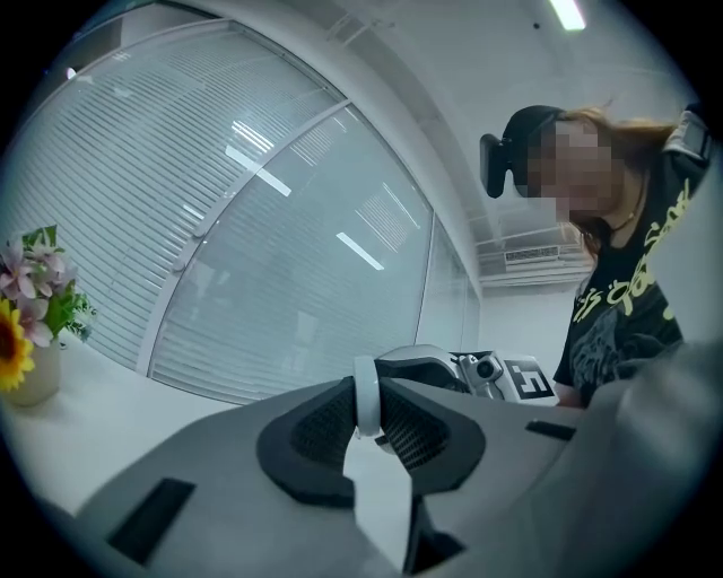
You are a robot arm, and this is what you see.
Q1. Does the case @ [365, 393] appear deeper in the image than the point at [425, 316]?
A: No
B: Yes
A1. A

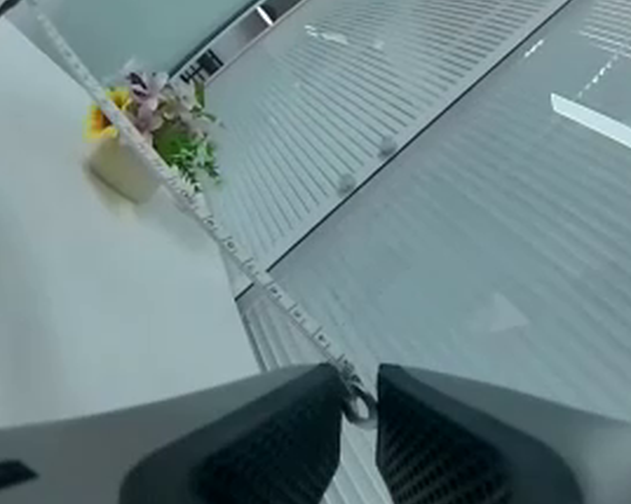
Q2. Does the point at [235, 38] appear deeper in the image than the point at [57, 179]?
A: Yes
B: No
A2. A

